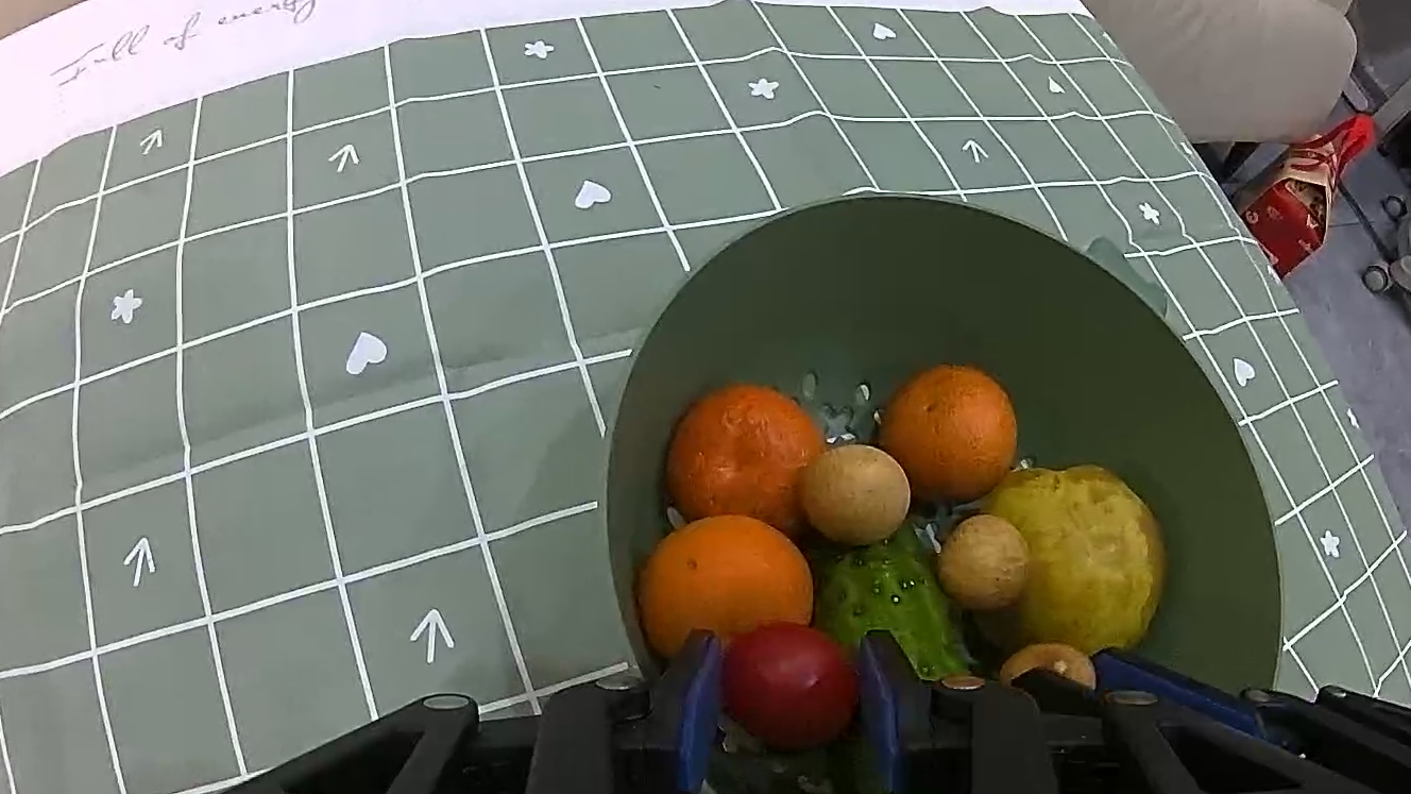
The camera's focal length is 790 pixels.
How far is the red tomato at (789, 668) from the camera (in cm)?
15.7
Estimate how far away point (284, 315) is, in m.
0.230
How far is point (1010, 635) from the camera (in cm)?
22.5
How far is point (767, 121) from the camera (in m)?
0.329
